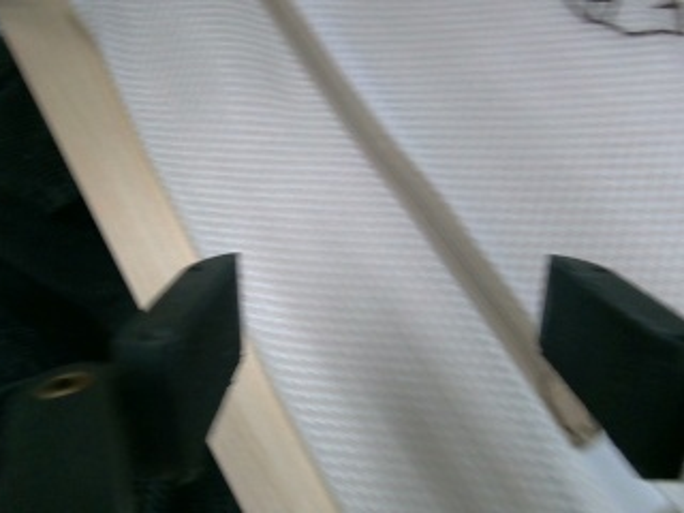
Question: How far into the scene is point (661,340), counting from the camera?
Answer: I'd estimate 6.8 centimeters.

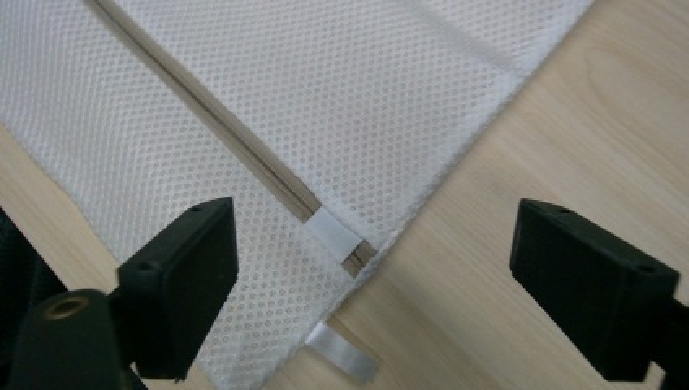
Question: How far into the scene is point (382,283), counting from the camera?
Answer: I'd estimate 15.5 centimeters.

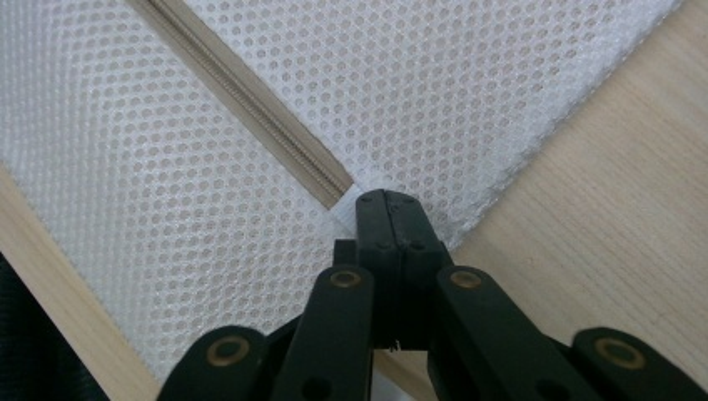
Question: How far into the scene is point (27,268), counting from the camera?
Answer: I'd estimate 13.0 centimeters.

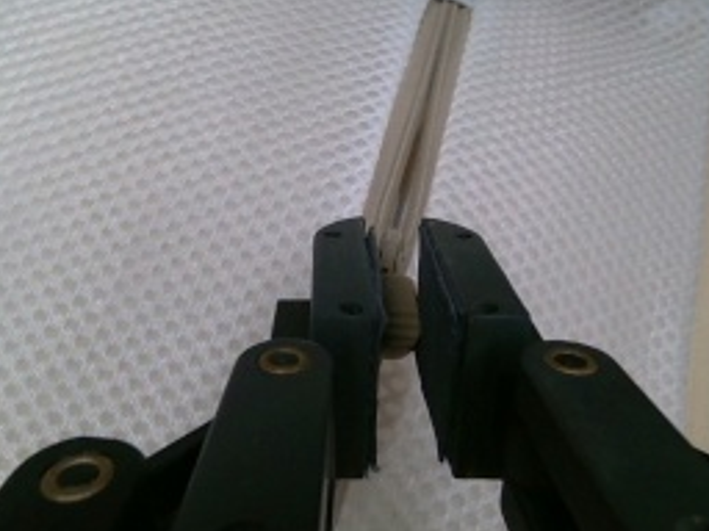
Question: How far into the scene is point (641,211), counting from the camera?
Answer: I'd estimate 15.9 centimeters.

